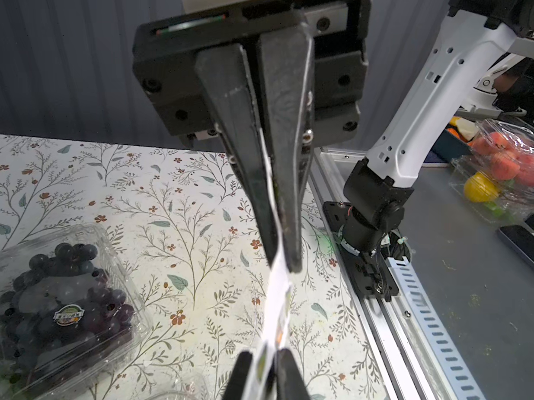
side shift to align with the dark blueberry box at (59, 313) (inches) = left by 8
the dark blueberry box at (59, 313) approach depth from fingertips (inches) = 5
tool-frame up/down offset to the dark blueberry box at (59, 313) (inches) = down by 5
